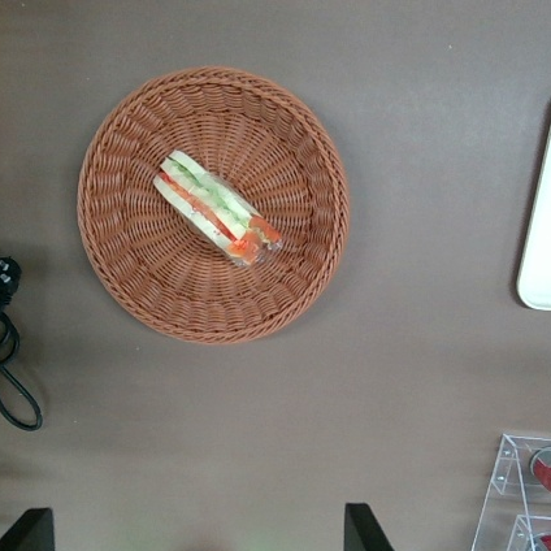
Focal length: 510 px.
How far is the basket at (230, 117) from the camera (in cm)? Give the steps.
True size ≈ 29.2 cm
Edges: (213, 68), (213, 342)
Apparent size = 342 - 68 = 274 px
Depth = focal length · true size / apparent size = 510 · 29.2 / 274 = 54.4 cm
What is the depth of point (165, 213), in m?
0.58
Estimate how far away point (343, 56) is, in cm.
55.4
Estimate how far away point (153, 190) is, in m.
0.58
